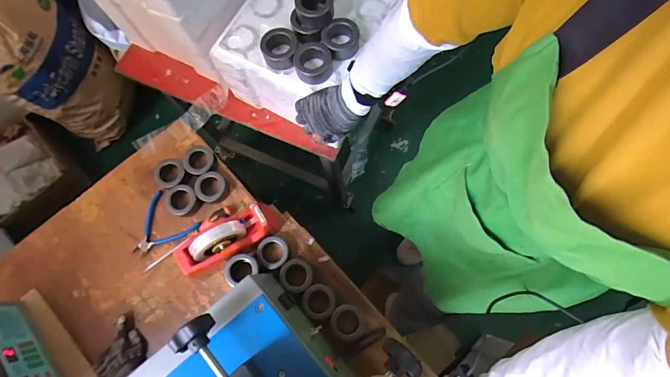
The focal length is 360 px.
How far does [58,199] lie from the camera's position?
1.368 m

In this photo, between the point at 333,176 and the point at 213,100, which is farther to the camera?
the point at 333,176

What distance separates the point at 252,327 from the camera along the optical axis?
0.561 m

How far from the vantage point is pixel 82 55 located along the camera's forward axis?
1.228m

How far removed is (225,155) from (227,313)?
990mm

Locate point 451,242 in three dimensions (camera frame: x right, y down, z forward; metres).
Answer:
(0.235, 0.110, 0.719)

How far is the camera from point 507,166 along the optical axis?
34.5 centimetres

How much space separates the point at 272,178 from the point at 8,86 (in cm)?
87.9

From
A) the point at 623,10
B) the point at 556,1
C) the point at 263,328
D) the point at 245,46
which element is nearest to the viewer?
the point at 623,10

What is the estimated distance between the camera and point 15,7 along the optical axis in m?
1.017

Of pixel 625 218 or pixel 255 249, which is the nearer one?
pixel 625 218

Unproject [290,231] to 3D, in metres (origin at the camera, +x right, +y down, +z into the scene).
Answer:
(-0.098, 0.095, 0.790)

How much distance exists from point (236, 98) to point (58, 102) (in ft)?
2.832

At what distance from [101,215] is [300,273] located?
1.572 feet

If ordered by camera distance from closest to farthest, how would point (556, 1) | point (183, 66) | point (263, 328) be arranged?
point (556, 1), point (263, 328), point (183, 66)

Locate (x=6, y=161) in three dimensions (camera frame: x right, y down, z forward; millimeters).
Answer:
(-1211, -101, 1316)

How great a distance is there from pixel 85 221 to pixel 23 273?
157 mm

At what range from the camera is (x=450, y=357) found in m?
1.265

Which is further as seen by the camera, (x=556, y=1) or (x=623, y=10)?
(x=556, y=1)

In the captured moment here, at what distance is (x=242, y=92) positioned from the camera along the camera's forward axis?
790 mm

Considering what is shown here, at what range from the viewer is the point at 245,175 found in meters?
1.462

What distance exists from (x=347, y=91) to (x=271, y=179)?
3.058 feet

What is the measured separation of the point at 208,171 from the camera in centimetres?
80.5
